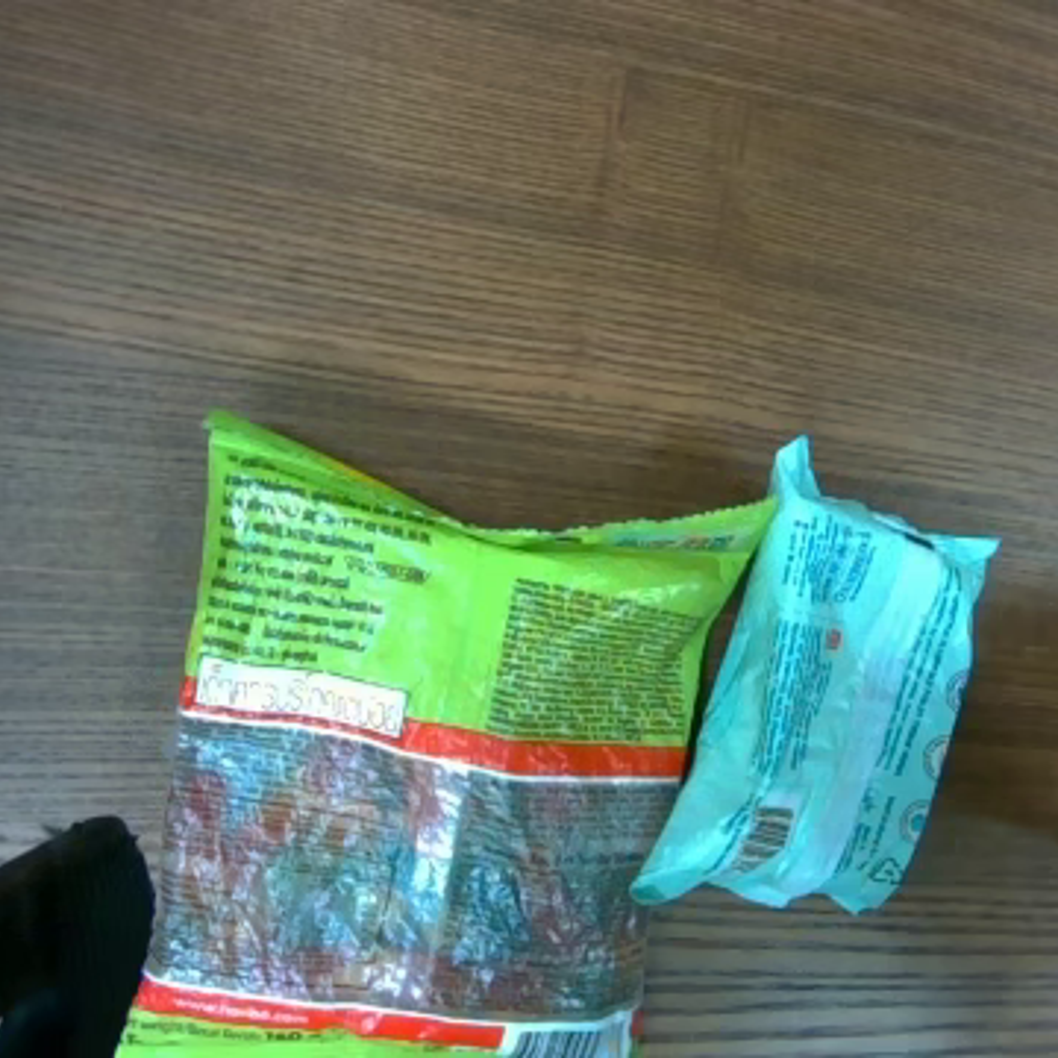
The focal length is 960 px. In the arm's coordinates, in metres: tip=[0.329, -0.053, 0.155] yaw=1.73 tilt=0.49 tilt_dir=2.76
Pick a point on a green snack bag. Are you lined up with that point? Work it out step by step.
Green snack bag: pixel (439, 674)
Spot straight below the gripper: (471, 650)
Error right in the image ≈ -0.008 m
Error up in the image ≈ -0.006 m
Image right, in the arm's axes = (cos(yaw), sin(yaw)) = (cos(1.73), sin(1.73)) = (-0.159, 0.987)
Image up, in the arm's axes = (-sin(yaw), cos(yaw)) = (-0.987, -0.159)
Move = error right × image right + error up × image up = -0.008 × (-0.159, 0.987) + (-0.006) × (-0.987, -0.159) = (0.007, -0.007) m
Goal = tip + move = (0.329, -0.053) + (0.007, -0.007) = (0.336, -0.060) m
Distance to move = √(0.007² + (-0.007)²) = 0.010 m
Lined up (within 0.02 m)? 0.010 < 0.02, so yes
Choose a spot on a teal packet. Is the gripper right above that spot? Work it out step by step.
Teal packet: pixel (833, 715)
Spot straight below the gripper: (471, 650)
Error right in the image ≈ 0.093 m
Error up in the image ≈ -0.019 m
Image right, in the arm's axes = (cos(yaw), sin(yaw)) = (cos(1.73), sin(1.73)) = (-0.159, 0.987)
Image up, in the arm's axes = (-sin(yaw), cos(yaw)) = (-0.987, -0.159)
Move = error right × image right + error up × image up = 0.093 × (-0.159, 0.987) + (-0.019) × (-0.987, -0.159) = (0.004, 0.095) m
Goal = tip + move = (0.329, -0.053) + (0.004, 0.095) = (0.333, 0.042) m
Distance to move = √(0.004² + 0.095²) = 0.095 m
Lined up (within 0.02 m)? 0.095 ≥ 0.02, so no
